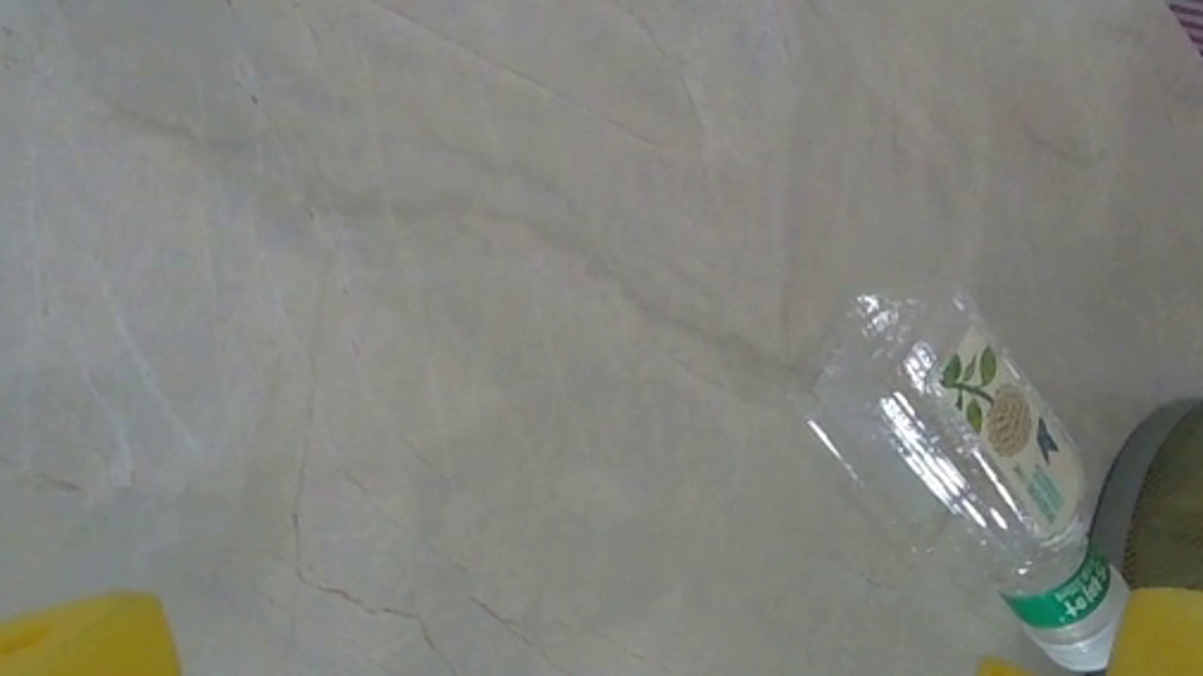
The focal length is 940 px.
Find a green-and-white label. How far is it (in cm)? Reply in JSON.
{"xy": [1073, 601], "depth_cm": 33.2}
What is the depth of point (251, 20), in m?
0.25
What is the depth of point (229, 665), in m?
0.23
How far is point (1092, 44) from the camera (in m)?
0.46
